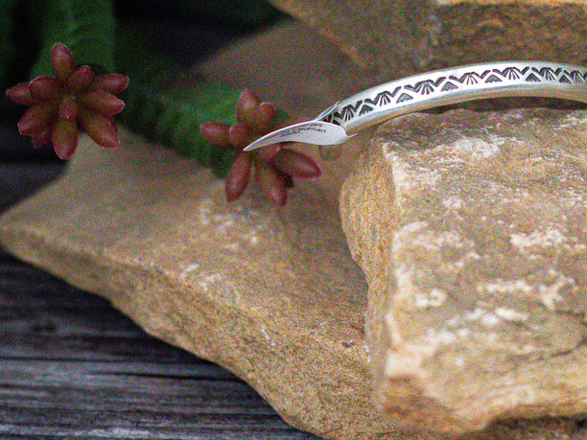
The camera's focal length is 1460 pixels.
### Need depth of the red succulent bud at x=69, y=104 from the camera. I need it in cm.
Somewhere near 30.9cm.

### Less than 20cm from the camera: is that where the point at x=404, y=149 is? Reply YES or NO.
NO

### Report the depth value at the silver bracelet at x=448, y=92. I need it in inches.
About 11.7in from the camera.

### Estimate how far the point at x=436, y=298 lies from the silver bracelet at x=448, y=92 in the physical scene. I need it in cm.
4.6cm or so.

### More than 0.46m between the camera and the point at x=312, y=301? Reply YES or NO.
NO

